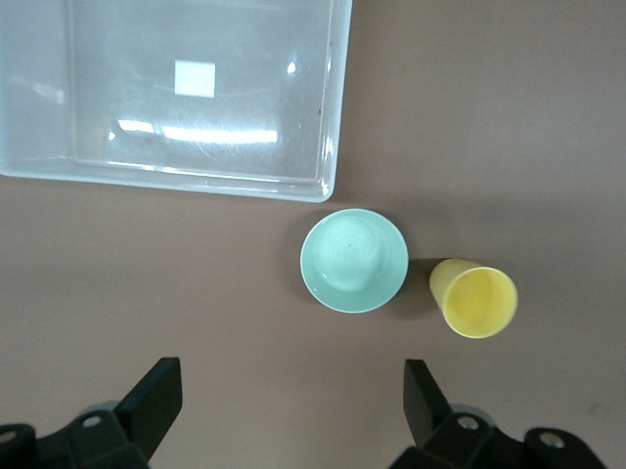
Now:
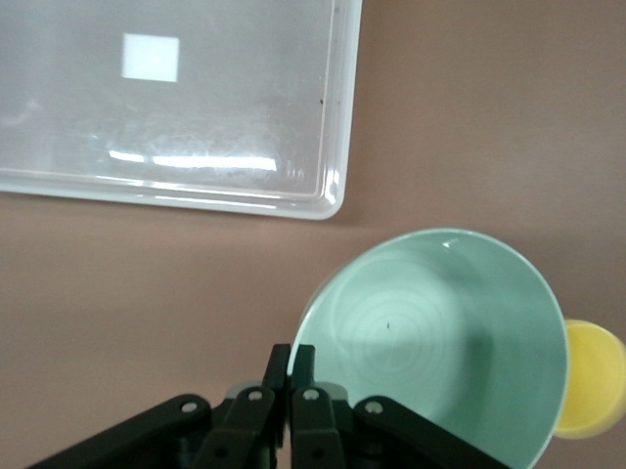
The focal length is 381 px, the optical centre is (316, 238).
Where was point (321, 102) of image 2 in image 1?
[319, 112]
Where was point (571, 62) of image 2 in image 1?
[502, 82]
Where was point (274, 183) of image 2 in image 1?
[285, 171]
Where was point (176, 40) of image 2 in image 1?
[213, 65]
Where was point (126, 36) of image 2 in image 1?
[177, 62]
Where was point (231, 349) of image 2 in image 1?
[256, 288]
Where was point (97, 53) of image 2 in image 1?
[156, 76]
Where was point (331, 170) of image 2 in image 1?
[326, 163]
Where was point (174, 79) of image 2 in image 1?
[212, 95]
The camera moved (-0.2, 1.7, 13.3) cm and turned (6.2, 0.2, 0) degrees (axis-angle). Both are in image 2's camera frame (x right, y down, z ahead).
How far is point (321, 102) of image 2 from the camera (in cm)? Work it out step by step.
In image 1: (319, 112)
Lens distortion: small
Without the rotation = (319, 112) rotated by (-6.2, -0.2, 0) degrees = (318, 156)
Shift in y = 156 - 102 = 54 px
Pixels from centre = 156 - 238 = -82 px
Depth = (focal length · move down - pixels from centre · move ahead) / shift = (381 · 1.7 - (-82) · 13.3) / 54 = (647.7 - (-1090.6)) / 54 = 1738.3 / 54 = 32.2 cm
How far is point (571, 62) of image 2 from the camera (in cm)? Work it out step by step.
In image 1: (502, 82)
Lens distortion: small
Without the rotation = (502, 82) rotated by (-6.2, -0.2, 0) degrees = (494, 128)
Shift in x = 494 - 571 = -77 px
Pixels from centre = 494 - 316 = 178 px
Depth = (focal length · move right - pixels from centre · move ahead) / shift = (381 · (-0.2) - 178 · 13.3) / (-77) = (-76.2 - 2367.4) / (-77) = -2443.6 / (-77) = 31.7 cm
